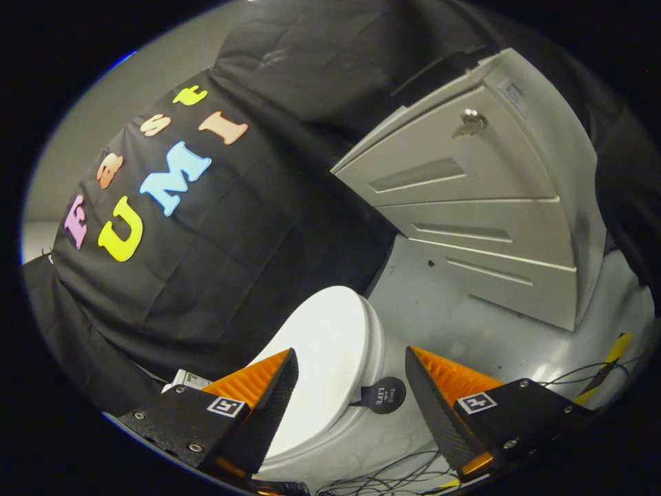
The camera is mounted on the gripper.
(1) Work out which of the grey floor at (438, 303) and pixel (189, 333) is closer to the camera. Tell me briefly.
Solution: Looks like the grey floor at (438, 303).
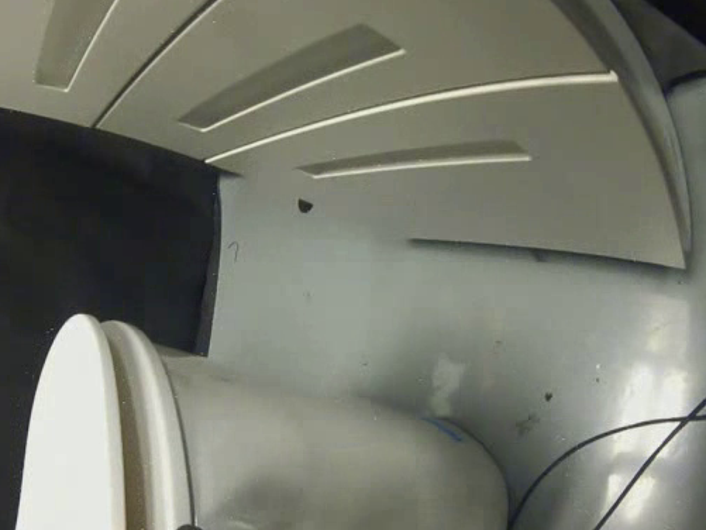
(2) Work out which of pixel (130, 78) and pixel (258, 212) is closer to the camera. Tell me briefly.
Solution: Looks like pixel (130, 78).
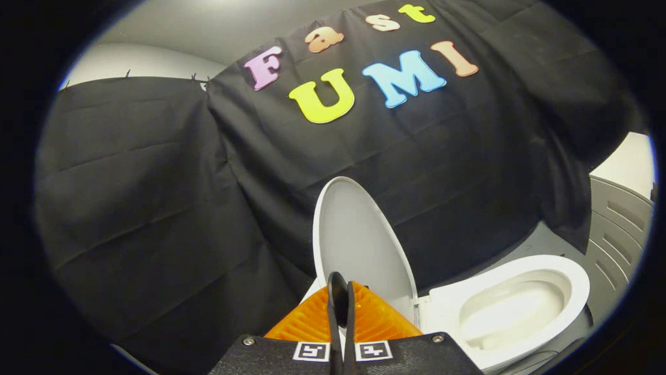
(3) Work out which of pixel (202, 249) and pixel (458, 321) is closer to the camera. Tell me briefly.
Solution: Looks like pixel (458, 321).
